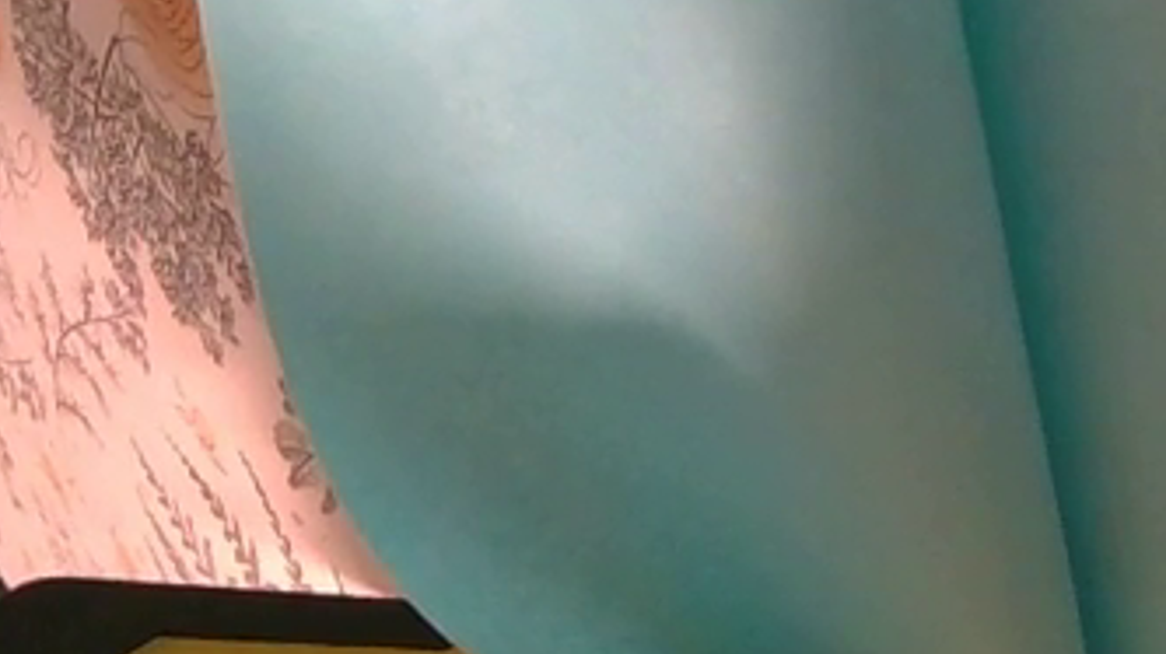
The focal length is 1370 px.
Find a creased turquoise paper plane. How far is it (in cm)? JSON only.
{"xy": [579, 12], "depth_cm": 6.7}
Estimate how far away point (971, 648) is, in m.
0.07
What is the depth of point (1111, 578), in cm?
7.5
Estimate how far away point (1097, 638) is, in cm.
7.8
